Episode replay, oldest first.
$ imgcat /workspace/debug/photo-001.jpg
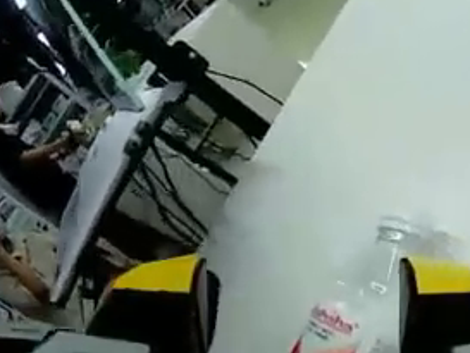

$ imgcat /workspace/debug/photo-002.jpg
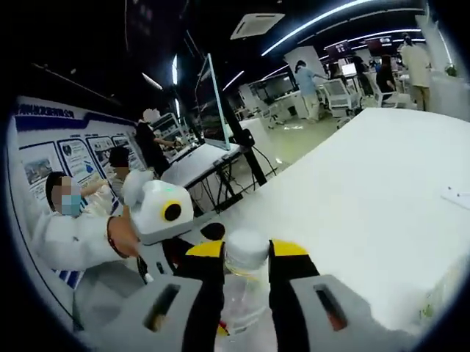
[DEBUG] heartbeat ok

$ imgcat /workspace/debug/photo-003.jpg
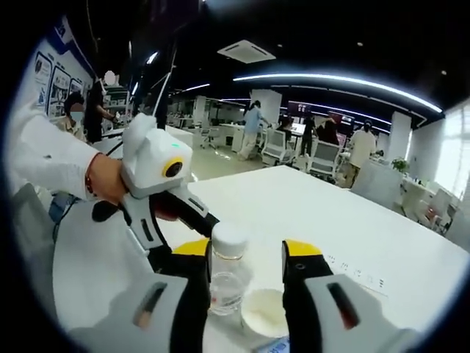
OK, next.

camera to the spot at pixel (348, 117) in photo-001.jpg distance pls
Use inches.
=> 13.4 inches
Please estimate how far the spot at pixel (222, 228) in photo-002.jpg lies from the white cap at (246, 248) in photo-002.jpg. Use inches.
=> 10.5 inches
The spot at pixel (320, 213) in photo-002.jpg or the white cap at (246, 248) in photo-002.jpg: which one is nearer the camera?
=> the white cap at (246, 248) in photo-002.jpg
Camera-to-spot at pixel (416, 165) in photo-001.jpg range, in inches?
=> 9.5 inches
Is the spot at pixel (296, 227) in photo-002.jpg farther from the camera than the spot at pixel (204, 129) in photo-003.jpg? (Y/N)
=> N
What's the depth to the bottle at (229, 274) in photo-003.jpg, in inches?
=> 4.7 inches
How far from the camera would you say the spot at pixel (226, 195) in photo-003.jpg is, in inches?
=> 21.0 inches
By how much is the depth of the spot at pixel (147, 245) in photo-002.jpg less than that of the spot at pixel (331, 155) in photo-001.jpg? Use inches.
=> 7.9 inches
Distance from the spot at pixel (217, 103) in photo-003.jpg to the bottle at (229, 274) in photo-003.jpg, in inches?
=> 222.0 inches
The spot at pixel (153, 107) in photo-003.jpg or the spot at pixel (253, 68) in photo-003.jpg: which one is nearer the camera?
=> the spot at pixel (153, 107) in photo-003.jpg
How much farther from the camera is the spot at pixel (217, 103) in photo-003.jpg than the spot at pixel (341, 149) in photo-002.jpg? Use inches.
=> 183.6 inches
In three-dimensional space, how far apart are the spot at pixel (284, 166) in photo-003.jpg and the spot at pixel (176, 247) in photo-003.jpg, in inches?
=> 33.2 inches
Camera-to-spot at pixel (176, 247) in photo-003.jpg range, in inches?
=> 11.0 inches
